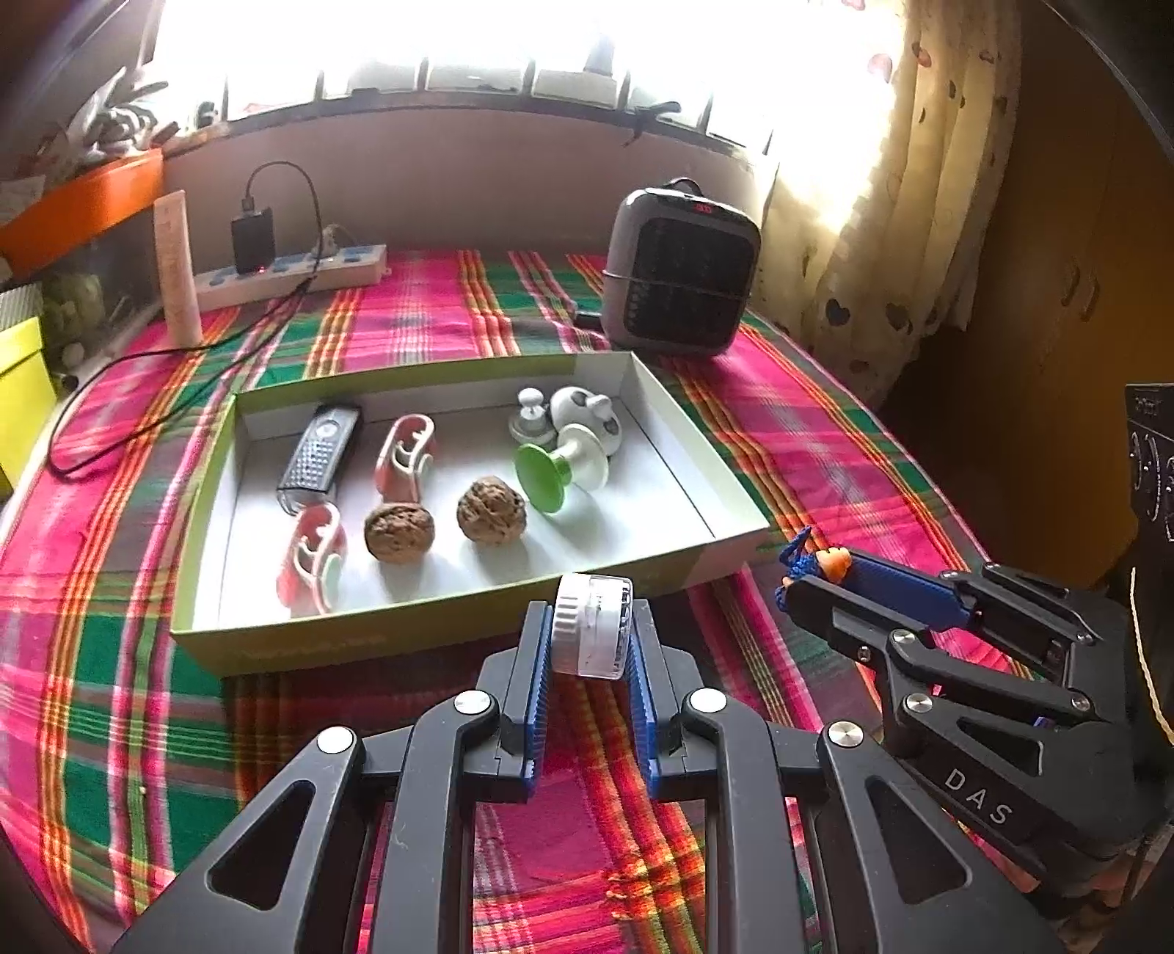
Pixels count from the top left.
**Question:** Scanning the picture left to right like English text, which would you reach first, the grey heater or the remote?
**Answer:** The remote

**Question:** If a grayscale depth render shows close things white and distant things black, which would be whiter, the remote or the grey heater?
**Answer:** The remote

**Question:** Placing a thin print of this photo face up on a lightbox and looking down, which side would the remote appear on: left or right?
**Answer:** Left

